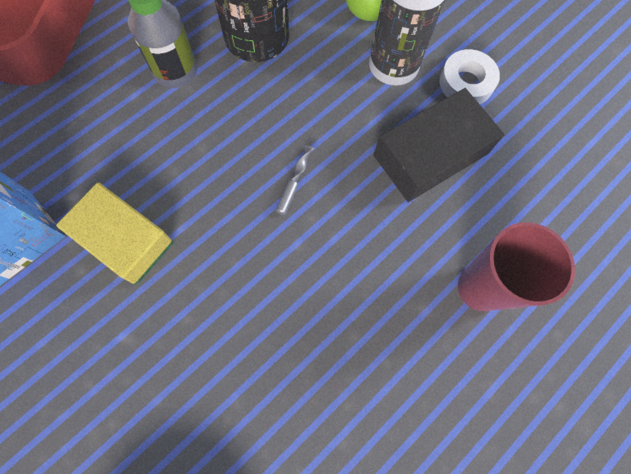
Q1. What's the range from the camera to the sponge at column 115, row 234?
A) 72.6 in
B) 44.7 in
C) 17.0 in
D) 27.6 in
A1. C

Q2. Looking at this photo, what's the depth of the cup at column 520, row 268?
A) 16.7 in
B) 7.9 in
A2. A

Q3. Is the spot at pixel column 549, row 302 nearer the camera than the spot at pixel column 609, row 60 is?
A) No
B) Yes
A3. B

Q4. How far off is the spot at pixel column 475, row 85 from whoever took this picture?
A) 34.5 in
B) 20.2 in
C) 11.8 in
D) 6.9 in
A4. B

